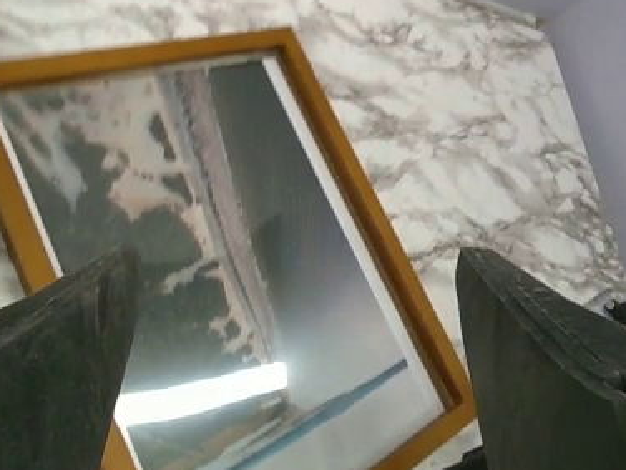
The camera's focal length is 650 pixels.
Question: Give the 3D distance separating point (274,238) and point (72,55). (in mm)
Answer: That's roughly 237 millimeters.

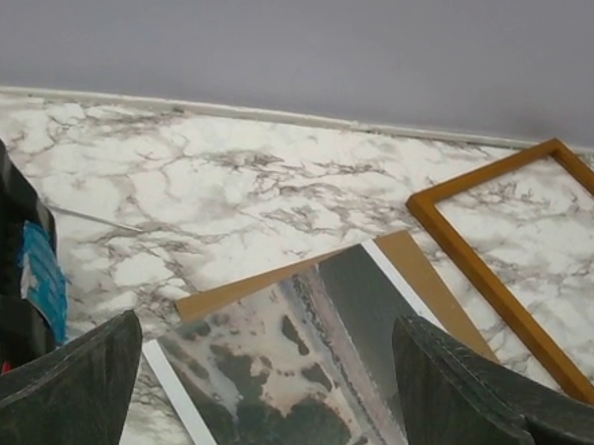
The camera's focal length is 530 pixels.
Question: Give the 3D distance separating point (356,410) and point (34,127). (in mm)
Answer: That's roughly 490 millimeters.

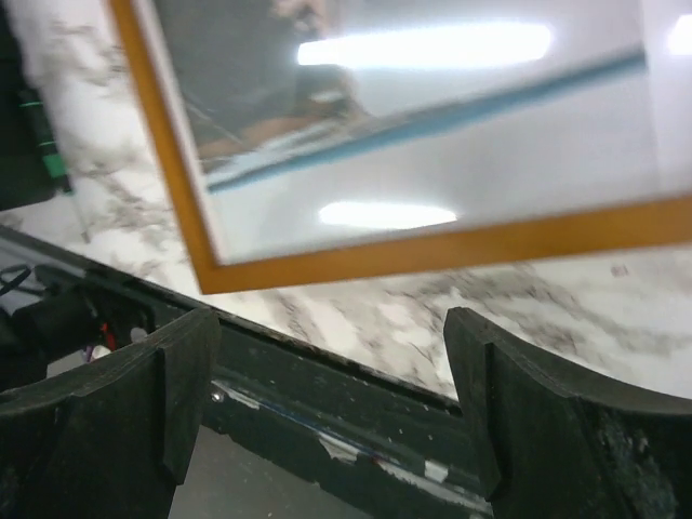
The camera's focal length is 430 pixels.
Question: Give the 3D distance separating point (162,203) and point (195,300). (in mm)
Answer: That's roughly 87 millimeters.

